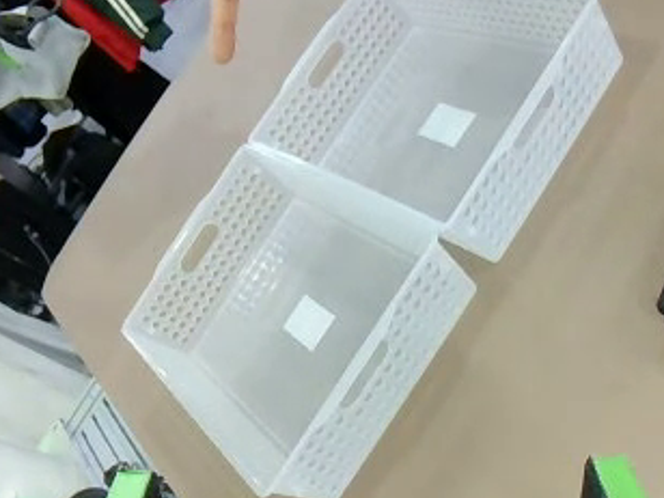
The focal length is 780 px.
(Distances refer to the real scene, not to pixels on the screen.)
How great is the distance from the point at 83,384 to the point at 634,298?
2045 millimetres

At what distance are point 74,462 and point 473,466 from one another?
73.2 cm

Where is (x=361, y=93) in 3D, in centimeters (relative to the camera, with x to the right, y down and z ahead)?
(2.8, -15.3, 76.4)

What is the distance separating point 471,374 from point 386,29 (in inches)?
15.09

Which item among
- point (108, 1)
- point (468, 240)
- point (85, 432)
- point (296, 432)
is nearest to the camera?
point (468, 240)

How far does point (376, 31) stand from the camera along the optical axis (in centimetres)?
75.5

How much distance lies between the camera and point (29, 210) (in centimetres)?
298.6

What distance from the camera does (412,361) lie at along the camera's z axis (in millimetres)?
545

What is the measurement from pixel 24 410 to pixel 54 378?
13.2 cm

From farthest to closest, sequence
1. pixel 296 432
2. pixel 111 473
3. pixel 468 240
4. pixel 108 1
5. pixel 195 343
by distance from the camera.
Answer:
pixel 108 1
pixel 111 473
pixel 195 343
pixel 296 432
pixel 468 240

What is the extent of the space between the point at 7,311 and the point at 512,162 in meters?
2.33

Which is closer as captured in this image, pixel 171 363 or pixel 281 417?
pixel 281 417

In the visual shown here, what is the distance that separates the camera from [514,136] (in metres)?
0.51

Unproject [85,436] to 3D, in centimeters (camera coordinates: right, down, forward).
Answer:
(-35.7, 26.8, 107.0)

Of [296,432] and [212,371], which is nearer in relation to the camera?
[296,432]

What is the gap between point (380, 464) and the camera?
1.791ft

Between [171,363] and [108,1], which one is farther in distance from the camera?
[108,1]

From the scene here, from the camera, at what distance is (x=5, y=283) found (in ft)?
9.12

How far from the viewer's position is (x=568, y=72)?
1.733 ft

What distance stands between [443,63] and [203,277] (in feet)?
0.99

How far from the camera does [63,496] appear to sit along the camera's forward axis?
994 millimetres

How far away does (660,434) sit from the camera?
0.42 meters

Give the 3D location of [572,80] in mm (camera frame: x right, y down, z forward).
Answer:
(172, -121, 536)
